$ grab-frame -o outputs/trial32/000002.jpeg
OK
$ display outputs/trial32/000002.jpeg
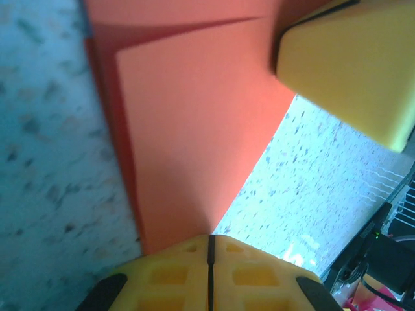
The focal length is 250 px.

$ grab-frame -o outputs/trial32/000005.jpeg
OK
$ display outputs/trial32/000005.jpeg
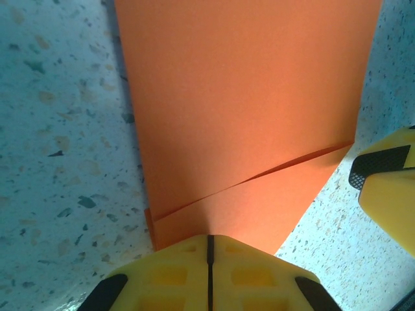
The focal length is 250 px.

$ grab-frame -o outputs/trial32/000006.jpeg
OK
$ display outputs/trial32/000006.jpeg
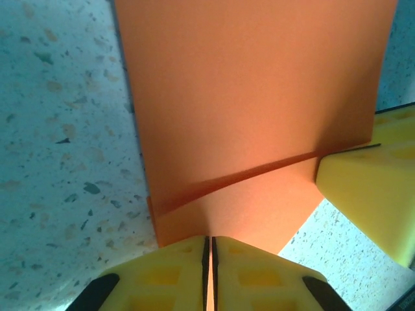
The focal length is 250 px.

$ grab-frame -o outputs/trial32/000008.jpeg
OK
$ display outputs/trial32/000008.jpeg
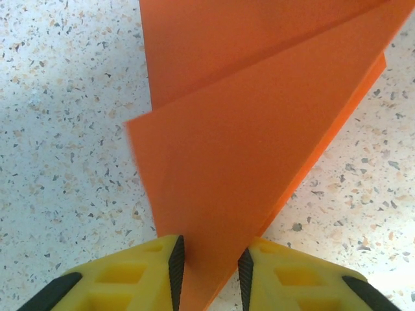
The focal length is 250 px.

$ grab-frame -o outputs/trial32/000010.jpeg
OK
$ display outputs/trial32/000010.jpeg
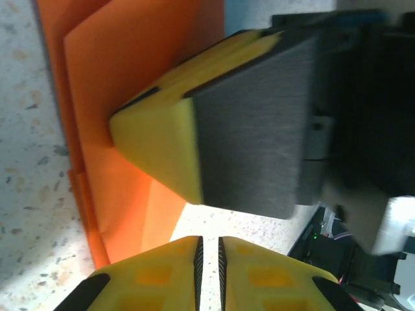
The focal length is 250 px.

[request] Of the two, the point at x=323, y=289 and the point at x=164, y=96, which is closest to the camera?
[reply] Going with the point at x=323, y=289.
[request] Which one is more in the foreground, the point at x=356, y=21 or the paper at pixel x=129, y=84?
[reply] Going with the point at x=356, y=21.
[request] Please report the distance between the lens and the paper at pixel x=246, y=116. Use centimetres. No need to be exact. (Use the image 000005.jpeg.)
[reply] 9 centimetres.
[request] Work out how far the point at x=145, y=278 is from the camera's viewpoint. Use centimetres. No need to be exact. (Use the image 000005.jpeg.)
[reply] Roughly 6 centimetres.
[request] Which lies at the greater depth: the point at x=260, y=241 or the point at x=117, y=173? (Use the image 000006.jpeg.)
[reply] Probably the point at x=260, y=241.
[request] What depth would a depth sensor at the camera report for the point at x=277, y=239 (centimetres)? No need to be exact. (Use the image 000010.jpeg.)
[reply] It's about 32 centimetres away.
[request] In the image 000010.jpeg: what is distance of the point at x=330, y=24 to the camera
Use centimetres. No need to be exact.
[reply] That's 7 centimetres.
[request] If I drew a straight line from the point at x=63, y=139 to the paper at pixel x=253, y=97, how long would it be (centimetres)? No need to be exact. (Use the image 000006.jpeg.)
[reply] Best guess: 6 centimetres.
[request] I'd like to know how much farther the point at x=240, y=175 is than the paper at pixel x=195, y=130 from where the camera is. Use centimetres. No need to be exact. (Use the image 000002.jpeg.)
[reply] The gap is 2 centimetres.
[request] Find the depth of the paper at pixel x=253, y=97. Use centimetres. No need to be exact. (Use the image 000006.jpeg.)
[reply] It's 9 centimetres away.
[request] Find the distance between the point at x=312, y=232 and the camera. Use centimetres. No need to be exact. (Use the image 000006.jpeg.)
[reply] About 15 centimetres from the camera.
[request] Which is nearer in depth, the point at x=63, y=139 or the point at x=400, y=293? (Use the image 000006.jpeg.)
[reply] The point at x=63, y=139, I think.
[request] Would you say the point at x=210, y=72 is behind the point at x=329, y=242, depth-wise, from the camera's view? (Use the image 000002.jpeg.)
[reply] no
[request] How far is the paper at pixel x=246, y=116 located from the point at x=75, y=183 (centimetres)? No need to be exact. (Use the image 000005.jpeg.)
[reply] Somewhere around 6 centimetres.
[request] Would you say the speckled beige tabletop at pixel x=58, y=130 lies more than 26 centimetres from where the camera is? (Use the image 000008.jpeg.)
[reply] no
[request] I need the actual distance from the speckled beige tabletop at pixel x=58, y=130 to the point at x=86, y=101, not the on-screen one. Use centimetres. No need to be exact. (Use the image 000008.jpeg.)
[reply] Somewhere around 2 centimetres.
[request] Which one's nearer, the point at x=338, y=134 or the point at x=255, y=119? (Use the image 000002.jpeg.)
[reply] Looks like the point at x=255, y=119.
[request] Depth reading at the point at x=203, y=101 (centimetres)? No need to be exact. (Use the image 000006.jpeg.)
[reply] That's 8 centimetres.
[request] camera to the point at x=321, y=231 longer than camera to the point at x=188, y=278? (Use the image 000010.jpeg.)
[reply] yes
